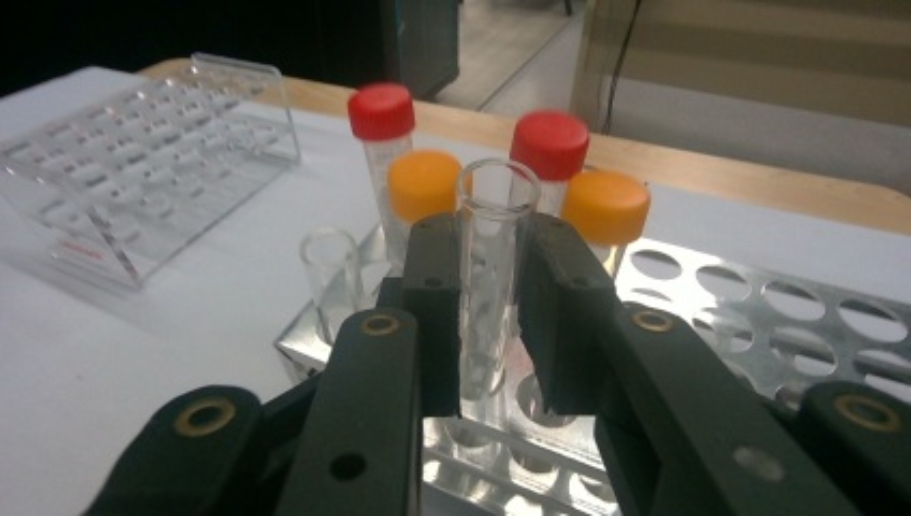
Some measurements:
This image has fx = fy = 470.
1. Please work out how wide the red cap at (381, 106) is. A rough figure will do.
~2 centimeters
